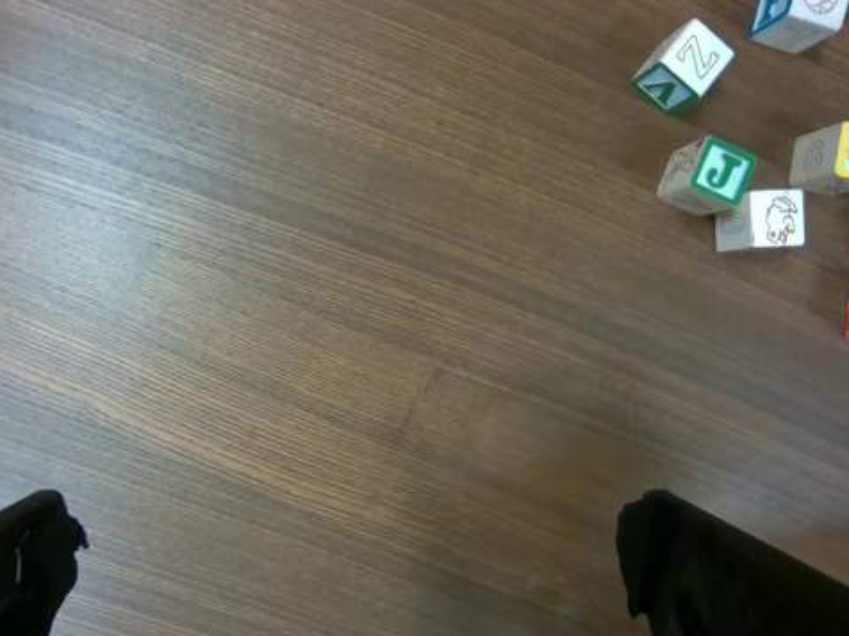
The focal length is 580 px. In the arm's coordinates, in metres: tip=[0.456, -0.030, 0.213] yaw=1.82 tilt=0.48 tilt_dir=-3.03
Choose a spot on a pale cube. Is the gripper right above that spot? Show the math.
Pale cube: pixel (689, 59)
Spot straight below the gripper: (324, 384)
Gap right in the picture ≈ 0.192 m
Gap up in the picture ≈ 0.175 m
Picture right, in the arm's axes = (cos(yaw), sin(yaw)) = (cos(1.82), sin(1.82)) = (-0.247, 0.969)
Picture up, in the arm's axes = (-sin(yaw), cos(yaw)) = (-0.969, -0.247)
Move = gap right * picture right + gap up * picture up = 0.192 * (-0.247, 0.969) + 0.175 * (-0.969, -0.247) = (-0.217, 0.143) m
Target = tip + move = (0.456, -0.030) + (-0.217, 0.143) = (0.239, 0.113) m
Length of the move = sqrt((-0.217)^2 + 0.143^2) = 0.260 m
Lined up (within 0.02 m)? 0.260 >= 0.02, so no
